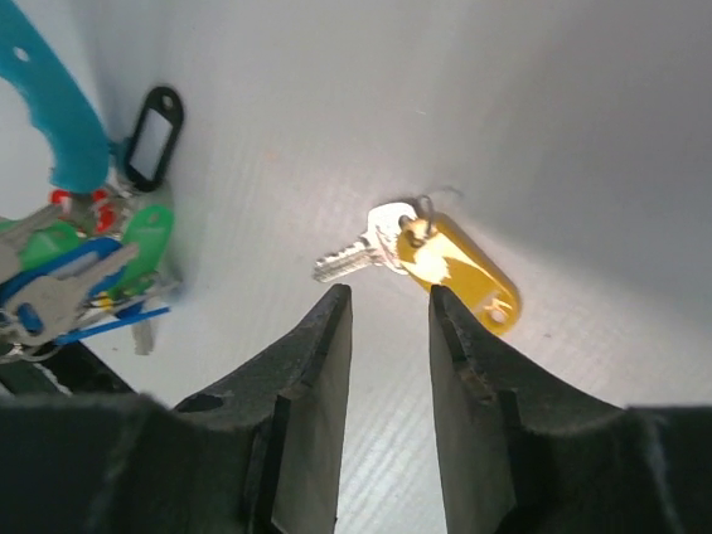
### Is the yellow tag near column 444, row 260 located up or down from the black-framed tag near column 151, row 146, as seen in the picture?
Down.

### Across the image, toward the yellow tag near column 444, row 260, which way does the black-framed tag near column 151, row 146 need to go? Left or right?
Right.

### Can you tell me whether moving the gripper 60 millimetres forward would leave its fingertips short of the black-framed tag near column 151, row 146? (yes/no)
Yes.

